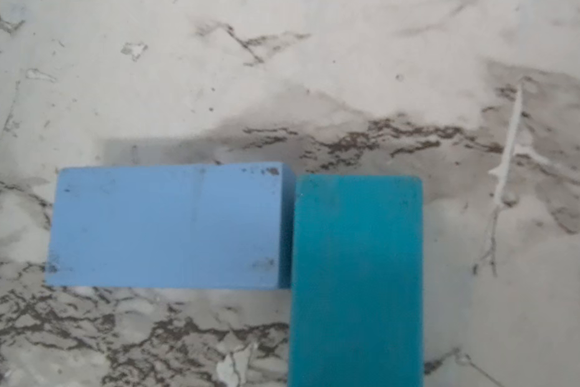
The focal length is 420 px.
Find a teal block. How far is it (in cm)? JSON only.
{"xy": [356, 297], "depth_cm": 8.3}
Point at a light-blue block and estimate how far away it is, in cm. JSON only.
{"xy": [168, 225], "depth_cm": 10.1}
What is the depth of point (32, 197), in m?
0.12
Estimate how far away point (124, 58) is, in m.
0.13
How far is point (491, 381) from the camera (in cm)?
10.0
